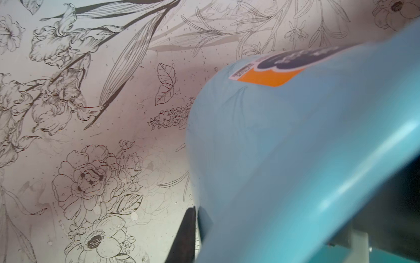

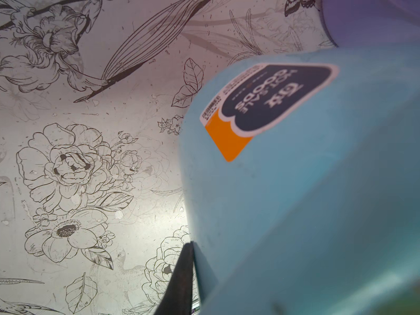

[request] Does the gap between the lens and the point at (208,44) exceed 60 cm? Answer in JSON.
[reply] {"result": false}
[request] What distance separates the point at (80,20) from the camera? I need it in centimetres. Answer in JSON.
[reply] {"result_cm": 20.0}
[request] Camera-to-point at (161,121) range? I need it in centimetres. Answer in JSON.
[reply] {"result_cm": 24.3}
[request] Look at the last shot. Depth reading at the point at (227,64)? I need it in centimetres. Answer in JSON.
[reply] {"result_cm": 25.8}
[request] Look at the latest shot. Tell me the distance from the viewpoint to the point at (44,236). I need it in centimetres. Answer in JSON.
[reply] {"result_cm": 22.4}
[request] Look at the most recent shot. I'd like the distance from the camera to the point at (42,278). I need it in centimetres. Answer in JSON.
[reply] {"result_cm": 23.1}
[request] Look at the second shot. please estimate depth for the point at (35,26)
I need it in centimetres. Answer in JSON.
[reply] {"result_cm": 18.8}
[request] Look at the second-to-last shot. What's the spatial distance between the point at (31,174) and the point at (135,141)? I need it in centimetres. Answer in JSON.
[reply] {"result_cm": 16.4}
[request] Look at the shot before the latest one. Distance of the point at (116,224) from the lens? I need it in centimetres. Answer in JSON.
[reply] {"result_cm": 25.6}
